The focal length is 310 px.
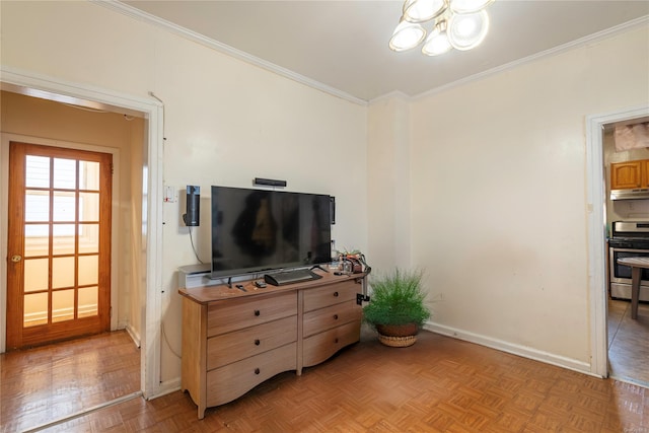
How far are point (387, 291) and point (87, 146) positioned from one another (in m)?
3.71

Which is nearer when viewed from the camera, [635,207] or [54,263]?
[54,263]

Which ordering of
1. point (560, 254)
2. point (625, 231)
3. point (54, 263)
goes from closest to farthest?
1. point (560, 254)
2. point (54, 263)
3. point (625, 231)

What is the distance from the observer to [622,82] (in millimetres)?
2477

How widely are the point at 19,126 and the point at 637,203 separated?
332 inches

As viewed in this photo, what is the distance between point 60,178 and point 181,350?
2.45 metres

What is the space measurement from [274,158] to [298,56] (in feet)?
3.25

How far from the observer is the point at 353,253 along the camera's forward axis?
3369mm

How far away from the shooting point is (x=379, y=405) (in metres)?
2.15

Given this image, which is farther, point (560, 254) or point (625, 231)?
point (625, 231)

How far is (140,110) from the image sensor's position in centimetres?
228

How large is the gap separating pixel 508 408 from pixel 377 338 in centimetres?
142

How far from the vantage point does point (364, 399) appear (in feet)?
7.30

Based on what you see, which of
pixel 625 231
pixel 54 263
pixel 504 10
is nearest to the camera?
pixel 504 10

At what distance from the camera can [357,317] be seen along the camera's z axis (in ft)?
10.1

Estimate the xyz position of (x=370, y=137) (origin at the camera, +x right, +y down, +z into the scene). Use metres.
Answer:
(0.60, -1.03, 3.99)

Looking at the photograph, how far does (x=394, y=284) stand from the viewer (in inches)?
130

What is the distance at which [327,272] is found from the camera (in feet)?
10.0

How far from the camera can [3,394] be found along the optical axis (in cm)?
226

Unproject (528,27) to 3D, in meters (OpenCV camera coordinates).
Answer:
(1.65, -1.52, 2.46)

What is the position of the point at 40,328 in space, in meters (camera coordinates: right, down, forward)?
(-2.97, 1.17, 3.19)

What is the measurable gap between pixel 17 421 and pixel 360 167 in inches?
146
